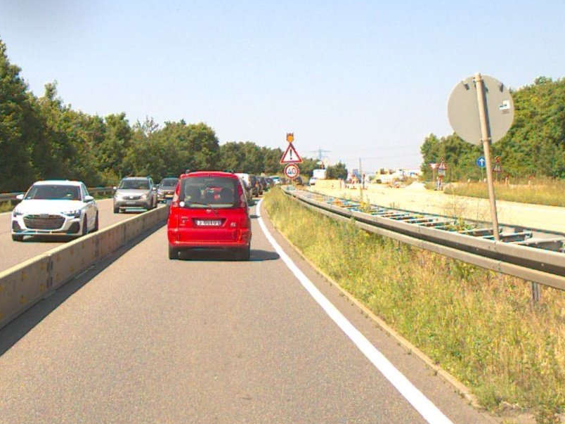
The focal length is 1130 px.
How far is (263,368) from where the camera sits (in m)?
9.42

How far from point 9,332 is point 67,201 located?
1882 cm

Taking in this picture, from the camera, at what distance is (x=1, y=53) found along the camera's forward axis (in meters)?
62.2

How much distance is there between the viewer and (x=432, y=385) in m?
8.75

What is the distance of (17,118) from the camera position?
61.5 m

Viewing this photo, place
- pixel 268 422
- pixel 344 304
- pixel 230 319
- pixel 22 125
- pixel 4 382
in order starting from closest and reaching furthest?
pixel 268 422, pixel 4 382, pixel 230 319, pixel 344 304, pixel 22 125

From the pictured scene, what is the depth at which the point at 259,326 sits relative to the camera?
40.6ft

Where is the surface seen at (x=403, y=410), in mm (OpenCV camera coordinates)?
(812, 1282, 7776)

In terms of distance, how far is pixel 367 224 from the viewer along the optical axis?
67.9ft

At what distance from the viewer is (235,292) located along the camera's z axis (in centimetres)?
1570

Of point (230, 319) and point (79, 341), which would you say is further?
point (230, 319)

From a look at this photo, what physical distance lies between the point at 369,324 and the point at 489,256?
5.27 ft

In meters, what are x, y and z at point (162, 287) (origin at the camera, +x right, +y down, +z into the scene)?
(-1.74, 1.04, 16.44)

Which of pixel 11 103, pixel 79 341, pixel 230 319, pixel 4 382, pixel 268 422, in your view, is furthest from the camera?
pixel 11 103

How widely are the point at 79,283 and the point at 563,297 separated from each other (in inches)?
319

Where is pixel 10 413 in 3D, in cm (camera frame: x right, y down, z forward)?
(-179, 126, 743)

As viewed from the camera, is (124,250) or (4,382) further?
(124,250)

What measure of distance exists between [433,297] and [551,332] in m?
3.85

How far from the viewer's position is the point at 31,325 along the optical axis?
39.4 ft

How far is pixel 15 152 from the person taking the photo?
6292cm

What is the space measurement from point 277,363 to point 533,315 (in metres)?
2.36

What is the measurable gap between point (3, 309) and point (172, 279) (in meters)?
6.29

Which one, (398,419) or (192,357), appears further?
(192,357)
